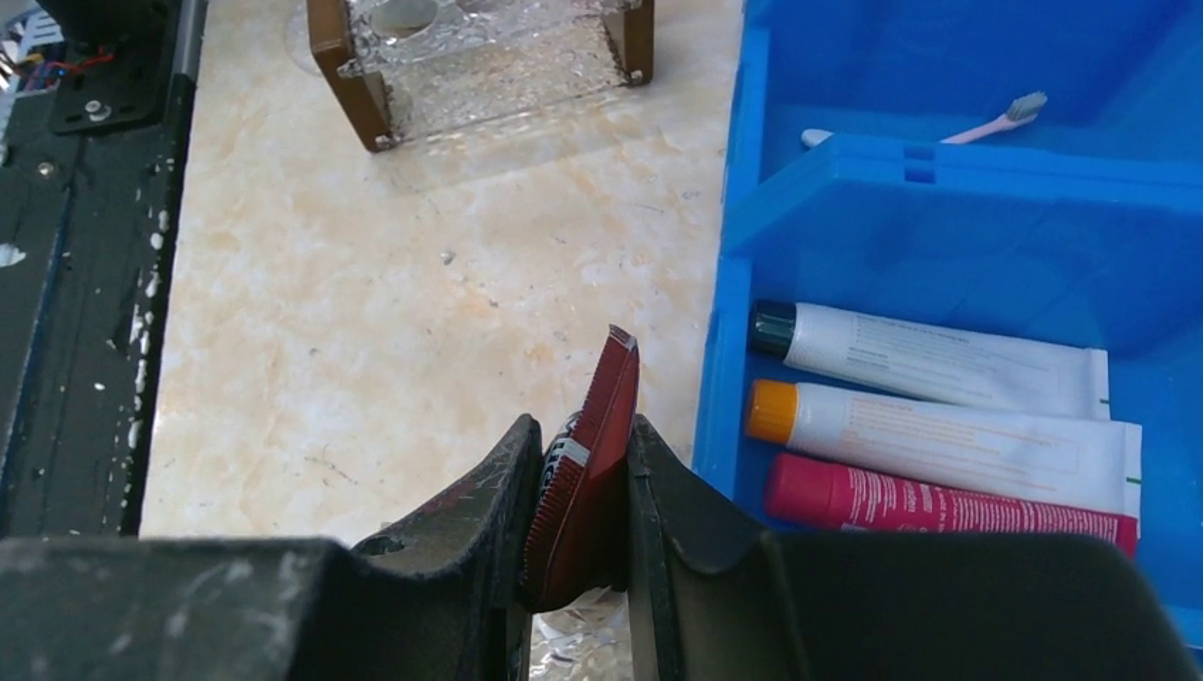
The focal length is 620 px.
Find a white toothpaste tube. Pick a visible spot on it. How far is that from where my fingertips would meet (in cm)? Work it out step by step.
Where the fingertips would meet: pixel (585, 429), depth ≈ 14.9 cm
White toothpaste tube: pixel (934, 362), depth ≈ 27.9 cm
Forward = object depth − fingertip depth = 27.9 − 14.9 = 13.0 cm
Right of the fingertips ≈ 15.6 cm
Down from the fingertips ≈ -1.2 cm
Distance = √(forward² + right² + down²) = √(13.0² + 15.6² + (-1.2)²) = 20.3 cm
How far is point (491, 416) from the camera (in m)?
0.311
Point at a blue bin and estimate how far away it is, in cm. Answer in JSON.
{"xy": [921, 233], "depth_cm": 24.2}
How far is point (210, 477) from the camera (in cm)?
30.6
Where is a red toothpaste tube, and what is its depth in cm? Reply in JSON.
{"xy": [820, 495], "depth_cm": 25.3}
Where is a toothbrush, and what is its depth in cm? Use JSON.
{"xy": [1024, 107], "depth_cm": 34.0}
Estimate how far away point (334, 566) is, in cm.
3.7
